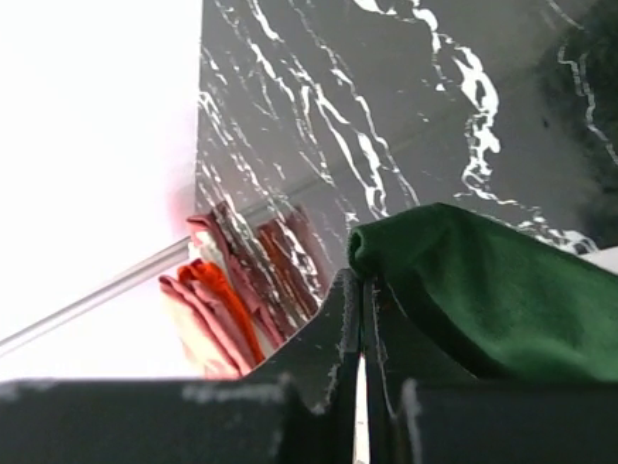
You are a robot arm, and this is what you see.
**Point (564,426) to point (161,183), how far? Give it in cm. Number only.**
74.9

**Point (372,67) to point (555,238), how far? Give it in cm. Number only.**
11.7

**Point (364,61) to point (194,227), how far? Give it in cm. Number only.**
58.9

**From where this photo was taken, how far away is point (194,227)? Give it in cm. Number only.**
81.7

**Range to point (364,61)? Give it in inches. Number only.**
10.4

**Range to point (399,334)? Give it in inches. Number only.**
3.8

